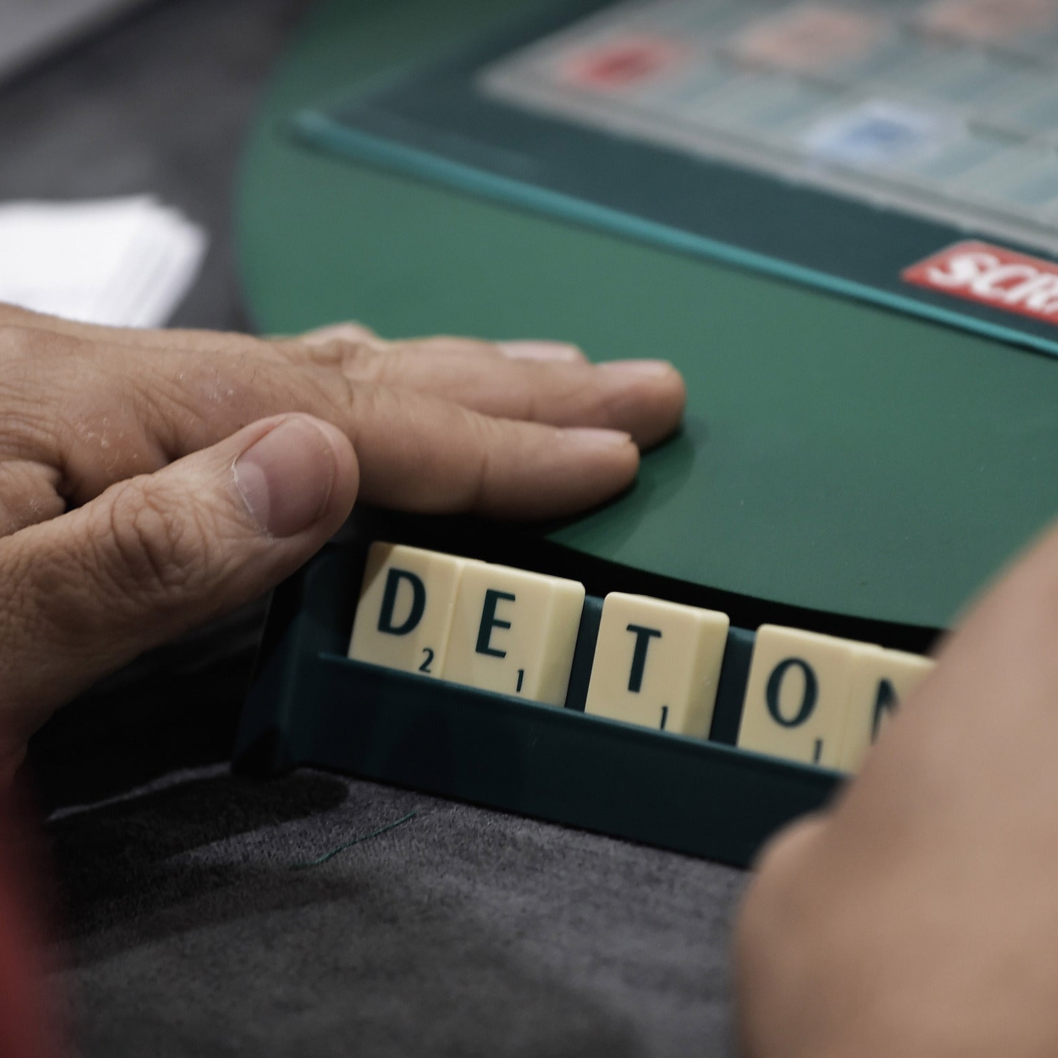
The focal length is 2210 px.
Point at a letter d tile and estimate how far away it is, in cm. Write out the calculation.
Location: (407, 608)
Edges: (390, 667), (422, 550)
Apparent size = √((422 − 390)² + (667 − 550)²) = 121 px
Real size ≈ 1.8 cm
Distance from the camera = focal length × real size ÷ apparent size = 2210 × 1.8 ÷ 121 = 32.9 cm
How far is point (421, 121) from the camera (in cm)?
47.5
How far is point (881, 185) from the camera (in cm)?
43.1
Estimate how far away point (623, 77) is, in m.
0.485
